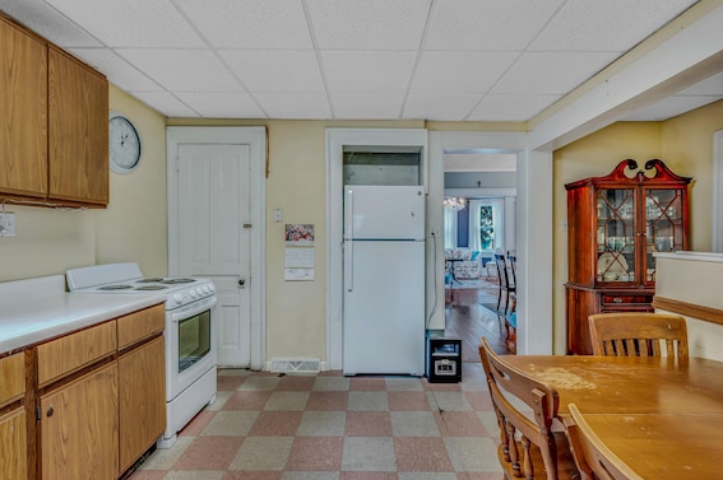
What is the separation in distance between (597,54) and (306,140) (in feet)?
7.60

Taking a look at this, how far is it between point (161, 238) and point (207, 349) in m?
1.23

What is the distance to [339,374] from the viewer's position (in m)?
3.25

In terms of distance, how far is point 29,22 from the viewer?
5.95 feet

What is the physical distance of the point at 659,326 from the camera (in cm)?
171

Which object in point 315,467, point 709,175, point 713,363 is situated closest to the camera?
point 713,363

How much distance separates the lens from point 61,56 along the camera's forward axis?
6.09 ft

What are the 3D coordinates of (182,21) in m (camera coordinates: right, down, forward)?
(-0.91, -1.11, 1.78)

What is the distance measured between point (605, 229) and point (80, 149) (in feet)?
13.0

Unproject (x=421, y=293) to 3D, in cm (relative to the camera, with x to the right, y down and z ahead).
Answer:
(55, 49, 319)

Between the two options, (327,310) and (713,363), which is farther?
(327,310)

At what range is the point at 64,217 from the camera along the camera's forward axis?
218cm

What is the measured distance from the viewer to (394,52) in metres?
2.06

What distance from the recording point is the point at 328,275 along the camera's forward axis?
10.9 ft

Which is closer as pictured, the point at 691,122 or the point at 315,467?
the point at 315,467

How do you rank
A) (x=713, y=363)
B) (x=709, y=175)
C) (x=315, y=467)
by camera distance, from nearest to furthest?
(x=713, y=363) < (x=315, y=467) < (x=709, y=175)

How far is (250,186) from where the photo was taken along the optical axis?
3304 mm

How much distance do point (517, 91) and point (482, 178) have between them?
6844 millimetres

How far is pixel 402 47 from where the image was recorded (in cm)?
201

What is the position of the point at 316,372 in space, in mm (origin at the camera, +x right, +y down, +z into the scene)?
(-418, 1245, 3287)

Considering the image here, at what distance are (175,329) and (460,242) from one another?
9204 millimetres

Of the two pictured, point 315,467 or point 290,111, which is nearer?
point 315,467

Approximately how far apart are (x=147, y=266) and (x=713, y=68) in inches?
155
